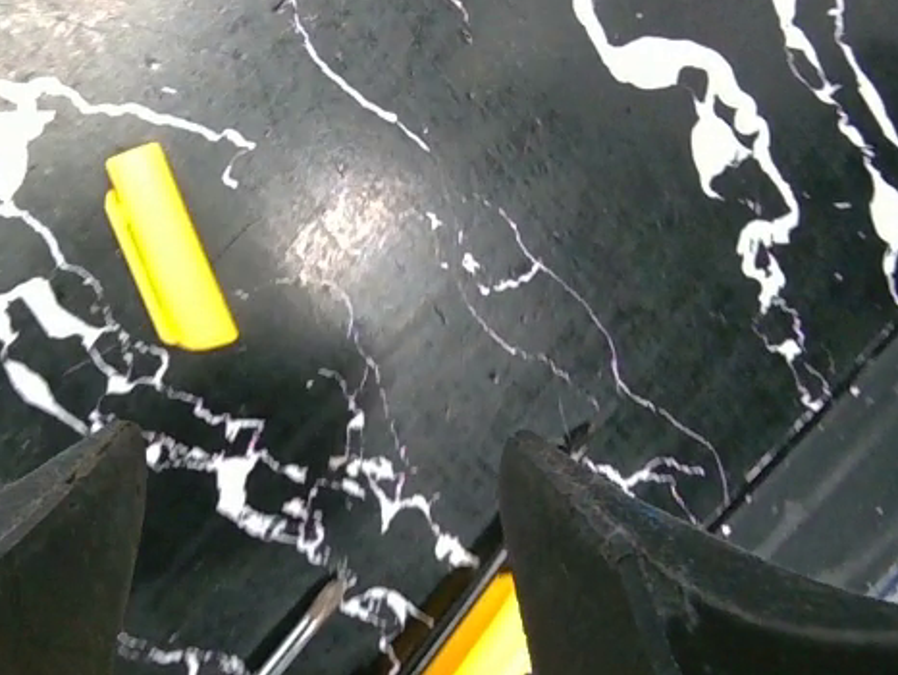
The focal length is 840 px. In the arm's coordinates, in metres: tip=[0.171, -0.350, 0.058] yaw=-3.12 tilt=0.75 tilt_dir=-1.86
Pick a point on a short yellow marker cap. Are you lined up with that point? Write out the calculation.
Short yellow marker cap: pixel (145, 209)
Spot straight below the gripper: (273, 399)
Error right in the image ≈ -0.027 m
Error up in the image ≈ 0.042 m
Image right, in the arm's axes = (cos(yaw), sin(yaw)) = (cos(-3.12), sin(-3.12)) = (-1.000, -0.022)
Image up, in the arm's axes = (-sin(yaw), cos(yaw)) = (0.022, -1.000)
Move = error right × image right + error up × image up = -0.027 × (-1.000, -0.022) + 0.042 × (0.022, -1.000) = (0.028, -0.041) m
New position = tip + move = (0.171, -0.350) + (0.028, -0.041) = (0.199, -0.391) m
Length of the move = √(0.028² + (-0.041)²) = 0.050 m
Lined up (within 0.02 m)? 0.050 ≥ 0.02, so no
